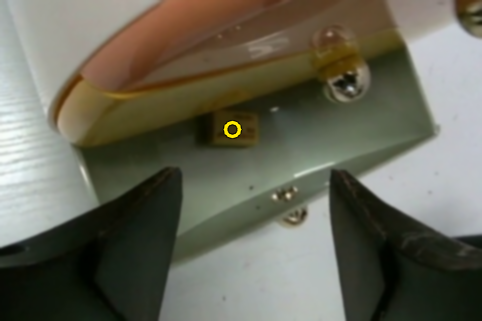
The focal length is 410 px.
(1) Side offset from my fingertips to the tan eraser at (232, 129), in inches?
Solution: left 0.7 inches
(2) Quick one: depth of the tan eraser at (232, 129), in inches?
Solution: 10.4 inches
